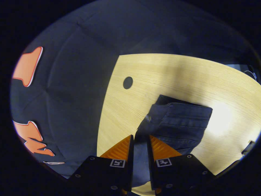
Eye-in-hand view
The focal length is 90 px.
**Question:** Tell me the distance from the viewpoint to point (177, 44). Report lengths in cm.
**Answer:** Looks like 41.7 cm.

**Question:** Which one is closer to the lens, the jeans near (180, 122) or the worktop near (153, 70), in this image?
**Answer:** The jeans, by the look of it.

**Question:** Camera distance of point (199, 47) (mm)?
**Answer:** The depth is 390 mm.

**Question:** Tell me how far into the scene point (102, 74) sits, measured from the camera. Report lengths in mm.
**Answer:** 380 mm, roughly.

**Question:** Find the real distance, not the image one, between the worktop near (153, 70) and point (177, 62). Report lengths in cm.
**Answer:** Estimated: 8.7 cm.

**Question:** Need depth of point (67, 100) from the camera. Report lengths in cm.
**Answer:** That's 29.6 cm.

